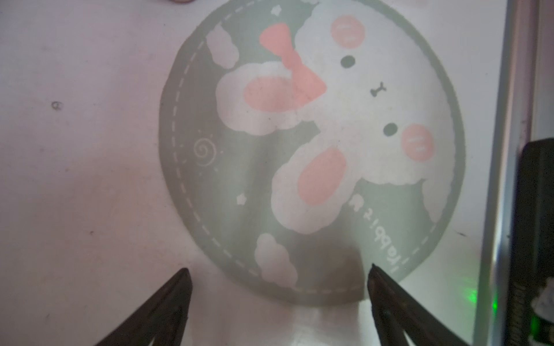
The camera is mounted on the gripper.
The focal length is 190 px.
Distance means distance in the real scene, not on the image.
- distance from the point at (475, 256) to the point at (128, 70): 21.6 cm.
- camera-to-point at (128, 70) distance: 10.6 cm.
- the point at (214, 265) camera depth: 9.8 cm.
- the point at (388, 300) range from camera: 7.8 cm.
- camera-to-point at (382, 233) distance: 10.5 cm.
- range the point at (214, 265) to the point at (382, 233): 9.0 cm.
- Euclidean distance the point at (388, 300) to the point at (202, 213): 9.1 cm.
- range to the point at (475, 256): 10.9 cm.
